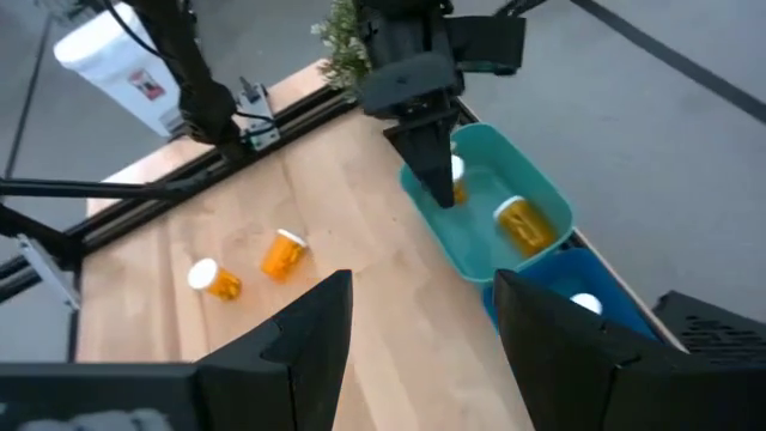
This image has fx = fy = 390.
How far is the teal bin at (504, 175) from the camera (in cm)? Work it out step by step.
Real size: about 15.8 cm
Edge pixels: (435, 237), (536, 169)
Size in pixels = sqrt((536 - 435)^2 + (237 - 169)^2) = 122 px
Distance from the camera = focal length * real size / size in pixels = 390 * 15.8 / 122 = 50.5 cm
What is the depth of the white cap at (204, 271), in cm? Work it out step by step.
Real size: about 4.5 cm
Edge pixels: (190, 286), (214, 263)
Size in pixels = sqrt((214 - 190)^2 + (286 - 263)^2) = 33 px
Distance from the camera = focal length * real size / size in pixels = 390 * 4.5 / 33 = 53.2 cm
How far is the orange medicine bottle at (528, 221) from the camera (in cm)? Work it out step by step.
Real size: about 4.6 cm
Edge pixels: (510, 236), (540, 212)
Size in pixels = sqrt((540 - 510)^2 + (236 - 212)^2) = 38 px
Distance from the camera = focal length * real size / size in pixels = 390 * 4.6 / 38 = 47.2 cm
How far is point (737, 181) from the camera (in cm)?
125.5
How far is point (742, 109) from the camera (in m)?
1.377
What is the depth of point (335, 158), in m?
0.667
